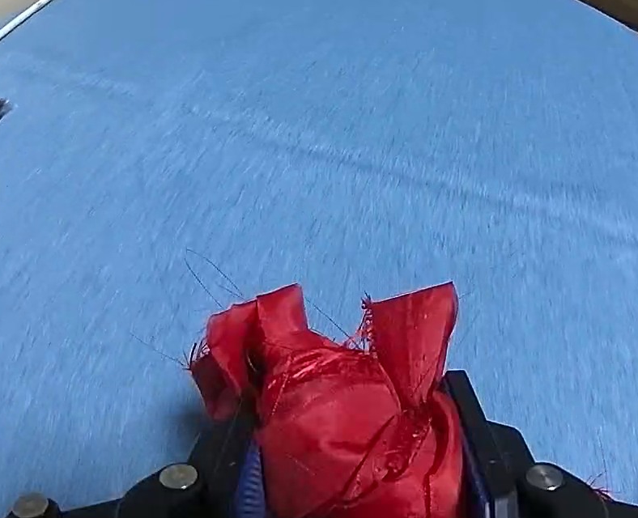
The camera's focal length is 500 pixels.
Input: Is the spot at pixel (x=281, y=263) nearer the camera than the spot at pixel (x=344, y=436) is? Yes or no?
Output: No
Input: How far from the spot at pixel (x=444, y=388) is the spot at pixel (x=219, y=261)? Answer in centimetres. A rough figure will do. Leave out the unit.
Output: 14
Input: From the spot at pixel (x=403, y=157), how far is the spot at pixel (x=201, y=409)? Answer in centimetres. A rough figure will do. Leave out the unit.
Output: 17
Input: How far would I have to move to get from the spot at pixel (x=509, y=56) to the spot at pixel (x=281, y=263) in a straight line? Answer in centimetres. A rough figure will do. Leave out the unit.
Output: 27
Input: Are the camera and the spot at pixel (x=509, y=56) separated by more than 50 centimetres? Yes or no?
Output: No
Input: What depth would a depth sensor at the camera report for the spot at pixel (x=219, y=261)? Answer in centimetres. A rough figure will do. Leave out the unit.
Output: 23
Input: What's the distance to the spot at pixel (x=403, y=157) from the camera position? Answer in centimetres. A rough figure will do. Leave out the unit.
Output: 27
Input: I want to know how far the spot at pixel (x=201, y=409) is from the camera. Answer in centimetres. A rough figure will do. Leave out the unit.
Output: 18
